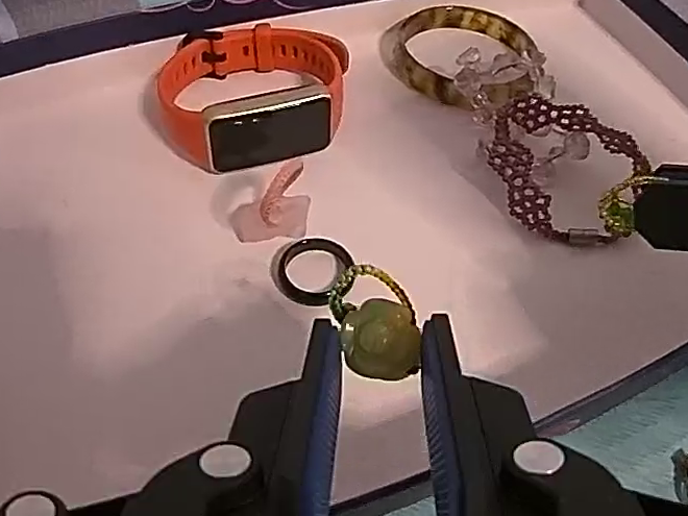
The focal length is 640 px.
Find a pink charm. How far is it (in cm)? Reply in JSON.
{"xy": [274, 214], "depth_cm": 19.5}
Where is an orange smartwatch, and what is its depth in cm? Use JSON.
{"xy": [279, 125], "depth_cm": 20.4}
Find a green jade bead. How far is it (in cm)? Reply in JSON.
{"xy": [378, 332], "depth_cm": 12.3}
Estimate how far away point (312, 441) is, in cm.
8.4
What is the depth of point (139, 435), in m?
0.145
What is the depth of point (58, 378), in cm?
15.2
